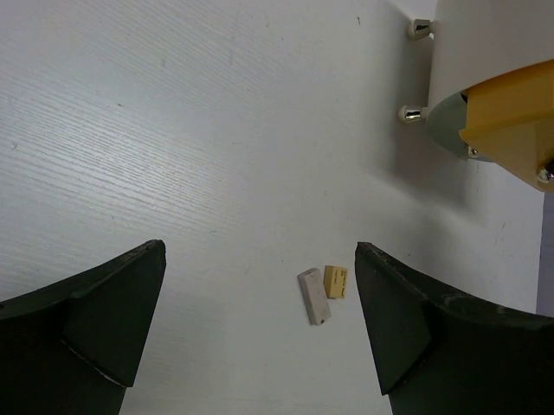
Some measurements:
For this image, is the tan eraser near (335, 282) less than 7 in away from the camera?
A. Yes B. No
B
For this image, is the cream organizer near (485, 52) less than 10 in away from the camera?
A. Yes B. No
B
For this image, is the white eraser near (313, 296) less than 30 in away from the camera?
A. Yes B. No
A
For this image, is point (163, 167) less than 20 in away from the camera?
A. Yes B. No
A
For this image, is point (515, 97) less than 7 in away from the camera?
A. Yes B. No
B
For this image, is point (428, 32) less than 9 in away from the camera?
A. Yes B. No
B
